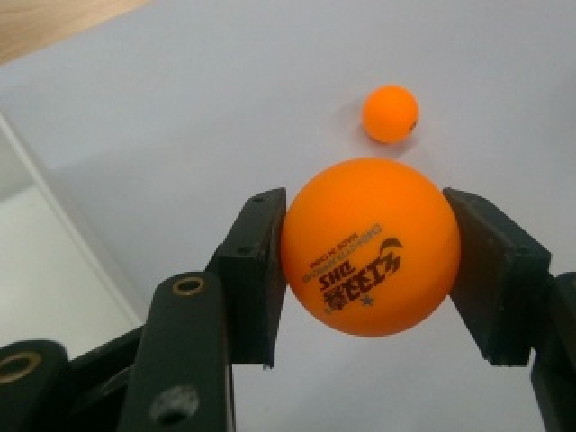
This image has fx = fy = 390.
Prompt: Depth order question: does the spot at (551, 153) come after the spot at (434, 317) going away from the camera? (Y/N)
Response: Y

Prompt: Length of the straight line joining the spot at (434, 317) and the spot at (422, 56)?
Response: I get 0.226 metres.

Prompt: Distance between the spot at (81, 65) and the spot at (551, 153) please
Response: roughly 0.375 metres

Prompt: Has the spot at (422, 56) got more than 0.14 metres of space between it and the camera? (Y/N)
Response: Y

